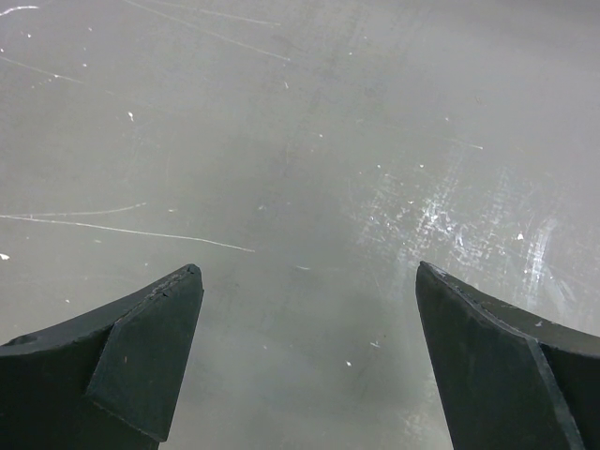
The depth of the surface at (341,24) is 23.0 cm.
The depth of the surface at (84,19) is 25.2 cm.
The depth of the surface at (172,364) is 11.8 cm.
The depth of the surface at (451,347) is 11.2 cm.
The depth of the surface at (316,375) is 18.5 cm.
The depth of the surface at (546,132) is 20.1 cm.
